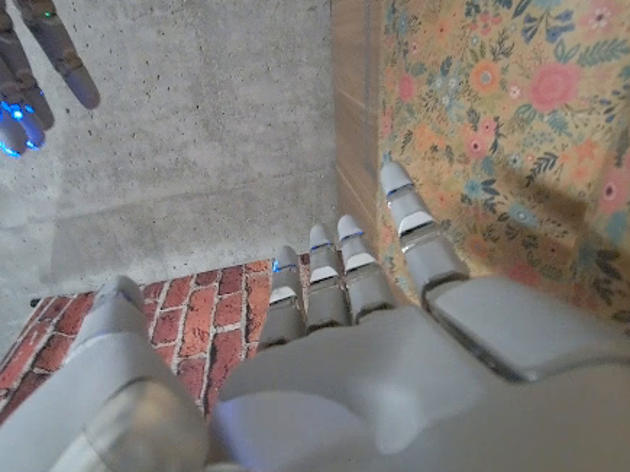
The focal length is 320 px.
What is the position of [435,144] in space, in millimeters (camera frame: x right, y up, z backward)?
(120, 86, -357)

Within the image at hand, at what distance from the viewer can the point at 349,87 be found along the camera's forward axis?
62.0 cm

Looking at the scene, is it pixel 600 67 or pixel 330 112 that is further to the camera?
pixel 330 112

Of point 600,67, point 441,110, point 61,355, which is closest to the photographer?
point 600,67

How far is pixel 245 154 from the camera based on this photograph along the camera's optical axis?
30.24 inches

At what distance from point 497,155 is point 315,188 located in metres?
0.60

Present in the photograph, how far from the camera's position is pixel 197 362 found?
0.58 metres

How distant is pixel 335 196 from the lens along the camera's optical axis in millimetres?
870

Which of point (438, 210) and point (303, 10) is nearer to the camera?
point (438, 210)

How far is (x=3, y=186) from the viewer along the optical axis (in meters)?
0.68

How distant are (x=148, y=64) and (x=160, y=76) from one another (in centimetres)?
2.8

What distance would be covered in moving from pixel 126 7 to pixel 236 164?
349mm

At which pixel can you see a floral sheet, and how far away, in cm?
(568, 128), 21.3 cm

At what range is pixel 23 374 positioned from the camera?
0.57 metres

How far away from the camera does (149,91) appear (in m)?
0.67

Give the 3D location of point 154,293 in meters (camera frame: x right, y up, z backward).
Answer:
(-0.404, -0.132, -0.755)

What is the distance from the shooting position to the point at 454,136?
12.69 inches

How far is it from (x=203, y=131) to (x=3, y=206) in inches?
20.66
